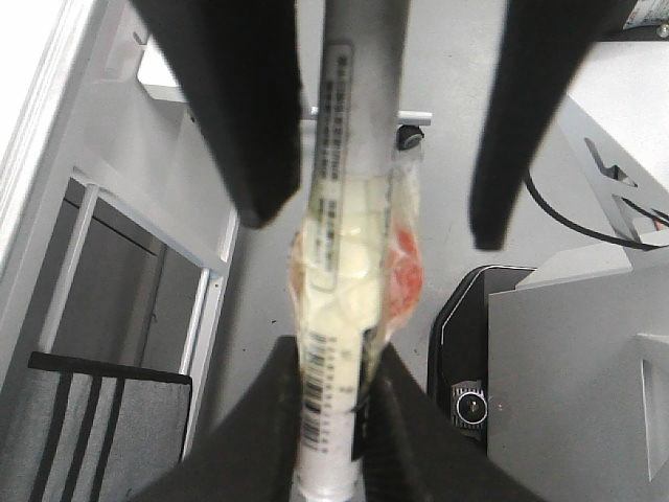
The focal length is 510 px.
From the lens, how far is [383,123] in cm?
8.7

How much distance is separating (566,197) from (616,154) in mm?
778

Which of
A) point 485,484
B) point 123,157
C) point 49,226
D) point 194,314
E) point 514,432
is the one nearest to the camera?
point 485,484

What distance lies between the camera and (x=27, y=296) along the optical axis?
347mm

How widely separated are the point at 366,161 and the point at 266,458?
4.8cm

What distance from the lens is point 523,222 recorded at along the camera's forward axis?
3.699 ft

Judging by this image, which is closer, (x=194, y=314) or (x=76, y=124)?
(x=76, y=124)

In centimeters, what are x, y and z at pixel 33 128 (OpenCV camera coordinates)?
(-17.6, -6.0, 30.4)

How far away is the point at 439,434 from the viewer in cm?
7.7

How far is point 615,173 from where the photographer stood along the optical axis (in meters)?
0.431

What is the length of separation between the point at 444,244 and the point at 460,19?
0.597 metres

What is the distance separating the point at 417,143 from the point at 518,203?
261 mm

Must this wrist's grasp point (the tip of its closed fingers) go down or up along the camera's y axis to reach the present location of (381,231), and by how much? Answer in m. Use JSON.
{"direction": "up", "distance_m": 0.033}

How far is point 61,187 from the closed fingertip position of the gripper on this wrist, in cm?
31.9

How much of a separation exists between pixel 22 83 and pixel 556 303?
0.587 metres

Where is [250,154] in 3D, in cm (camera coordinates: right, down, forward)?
(-1.4, -1.3, 8.5)

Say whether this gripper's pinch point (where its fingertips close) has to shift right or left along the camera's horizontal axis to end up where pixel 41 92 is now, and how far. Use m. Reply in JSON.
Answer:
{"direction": "left", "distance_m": 0.175}

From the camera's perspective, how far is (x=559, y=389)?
61.1cm

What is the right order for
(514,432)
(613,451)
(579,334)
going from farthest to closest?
(514,432) > (579,334) > (613,451)

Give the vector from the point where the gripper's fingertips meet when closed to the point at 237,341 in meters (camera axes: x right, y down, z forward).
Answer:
(-0.203, 0.200, 0.964)

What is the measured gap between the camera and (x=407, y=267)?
0.104 meters

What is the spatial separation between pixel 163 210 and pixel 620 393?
0.483 m

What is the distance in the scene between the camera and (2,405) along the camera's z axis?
0.341m

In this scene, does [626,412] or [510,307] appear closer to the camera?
[626,412]

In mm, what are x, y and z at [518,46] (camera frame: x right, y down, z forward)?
(22, -22, 62)

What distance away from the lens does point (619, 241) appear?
0.491 m

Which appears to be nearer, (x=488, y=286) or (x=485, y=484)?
(x=485, y=484)
